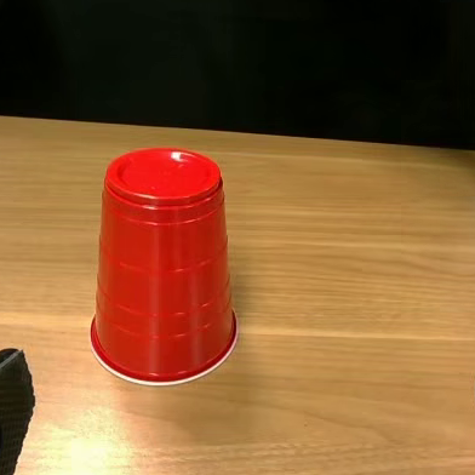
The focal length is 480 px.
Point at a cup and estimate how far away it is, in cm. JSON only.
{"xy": [164, 330], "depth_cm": 26.4}
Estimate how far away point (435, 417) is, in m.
0.269
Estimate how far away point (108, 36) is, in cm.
61.9
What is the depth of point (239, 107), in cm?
66.6
